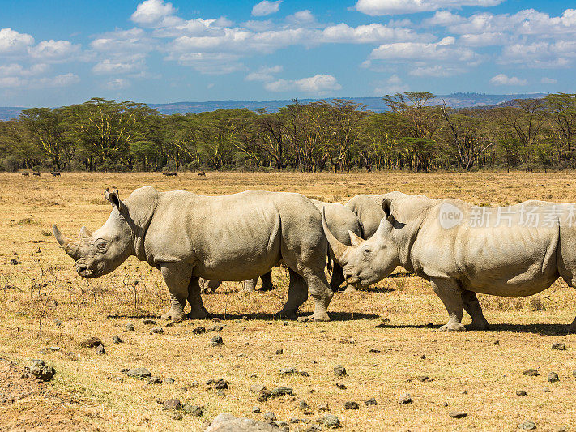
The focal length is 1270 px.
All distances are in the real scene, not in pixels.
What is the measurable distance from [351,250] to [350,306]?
128 inches

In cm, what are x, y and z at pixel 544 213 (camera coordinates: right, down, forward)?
(331, -3, 1636)

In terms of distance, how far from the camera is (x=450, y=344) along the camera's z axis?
621 inches

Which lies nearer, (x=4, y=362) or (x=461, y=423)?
(x=461, y=423)

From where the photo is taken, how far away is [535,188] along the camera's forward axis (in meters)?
79.2

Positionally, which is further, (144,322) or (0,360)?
(144,322)

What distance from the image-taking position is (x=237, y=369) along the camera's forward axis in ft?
45.5

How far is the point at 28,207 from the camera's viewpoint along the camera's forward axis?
2312 inches

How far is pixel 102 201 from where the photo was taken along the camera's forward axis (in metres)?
64.2

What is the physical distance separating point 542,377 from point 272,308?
30.2 ft

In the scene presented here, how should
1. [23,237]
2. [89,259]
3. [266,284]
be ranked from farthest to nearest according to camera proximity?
[23,237] → [266,284] → [89,259]

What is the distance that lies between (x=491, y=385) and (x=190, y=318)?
8.31 metres

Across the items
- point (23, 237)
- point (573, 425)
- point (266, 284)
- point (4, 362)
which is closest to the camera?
point (573, 425)

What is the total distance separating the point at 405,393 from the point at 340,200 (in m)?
52.5

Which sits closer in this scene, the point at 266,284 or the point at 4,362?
the point at 4,362

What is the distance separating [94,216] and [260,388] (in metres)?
40.0

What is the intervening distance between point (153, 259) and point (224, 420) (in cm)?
1036

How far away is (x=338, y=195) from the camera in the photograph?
235ft

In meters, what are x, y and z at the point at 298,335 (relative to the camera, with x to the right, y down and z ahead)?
(0.14, 1.62, 17.28)

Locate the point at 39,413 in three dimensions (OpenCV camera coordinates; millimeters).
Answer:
(-2057, 1635, 10496)

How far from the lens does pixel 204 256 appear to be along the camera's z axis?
1918 centimetres

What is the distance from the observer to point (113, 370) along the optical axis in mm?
13643

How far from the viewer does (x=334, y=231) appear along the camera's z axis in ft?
80.4
